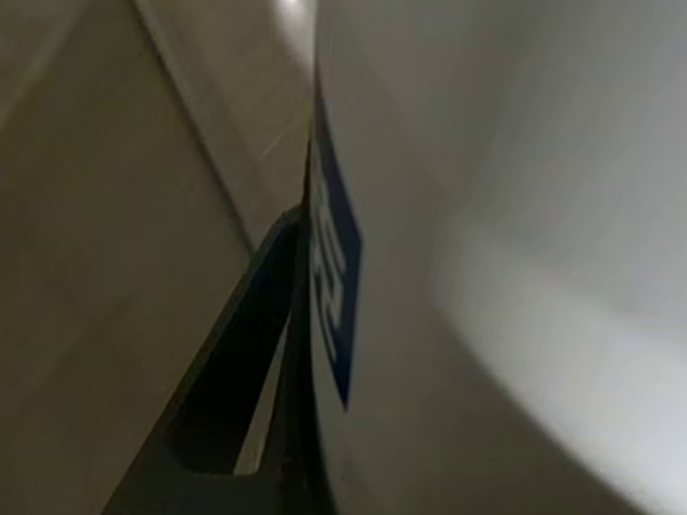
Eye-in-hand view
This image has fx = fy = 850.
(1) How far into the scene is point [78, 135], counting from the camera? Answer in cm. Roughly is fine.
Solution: ~74 centimeters
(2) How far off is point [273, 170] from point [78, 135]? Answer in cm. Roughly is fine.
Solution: ~17 centimeters
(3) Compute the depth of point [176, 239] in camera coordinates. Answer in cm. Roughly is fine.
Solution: ~69 centimeters
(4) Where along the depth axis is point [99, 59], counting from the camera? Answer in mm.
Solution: ~775 millimeters
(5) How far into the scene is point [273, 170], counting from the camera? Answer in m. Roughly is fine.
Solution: ~0.72 meters
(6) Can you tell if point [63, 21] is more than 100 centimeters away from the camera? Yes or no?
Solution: No
